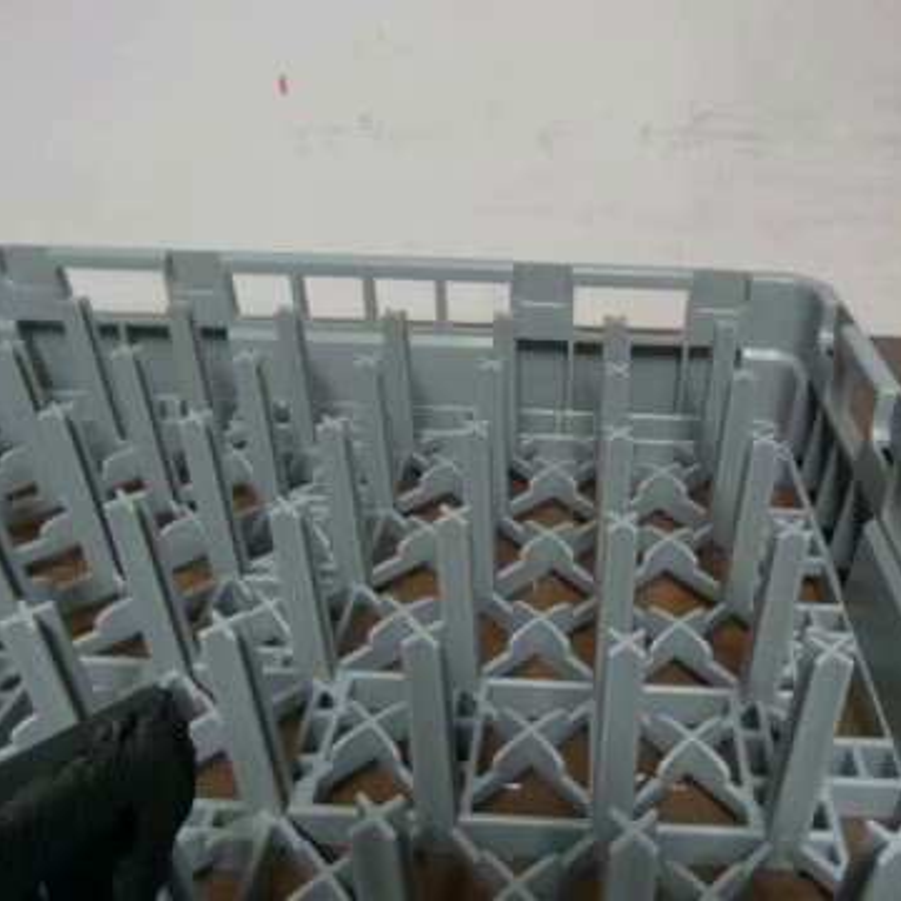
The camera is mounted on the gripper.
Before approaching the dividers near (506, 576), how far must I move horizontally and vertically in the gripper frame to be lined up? Left by 2.2 centimeters / down by 12.8 centimeters
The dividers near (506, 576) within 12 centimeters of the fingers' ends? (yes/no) No
